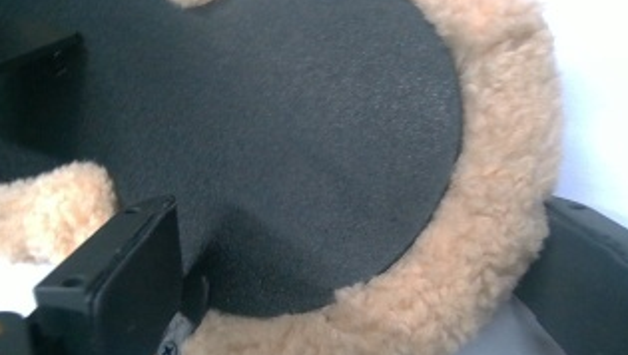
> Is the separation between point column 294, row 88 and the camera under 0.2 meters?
Yes.
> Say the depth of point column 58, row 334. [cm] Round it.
Maybe 6 centimeters.
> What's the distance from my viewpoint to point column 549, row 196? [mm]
Its depth is about 78 millimeters.
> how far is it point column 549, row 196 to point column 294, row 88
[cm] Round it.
6 centimeters or so.
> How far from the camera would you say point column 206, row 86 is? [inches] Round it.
Somewhere near 4 inches.
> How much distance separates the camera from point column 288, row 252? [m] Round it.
0.09 meters.
